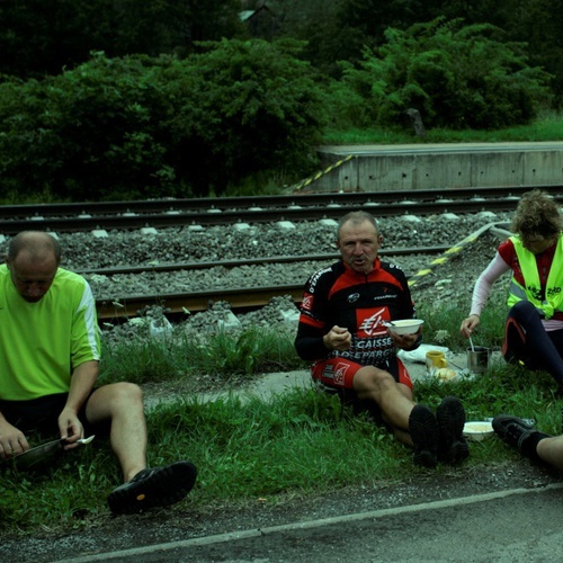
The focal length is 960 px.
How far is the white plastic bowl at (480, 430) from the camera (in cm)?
551.8
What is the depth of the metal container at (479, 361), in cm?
664.8
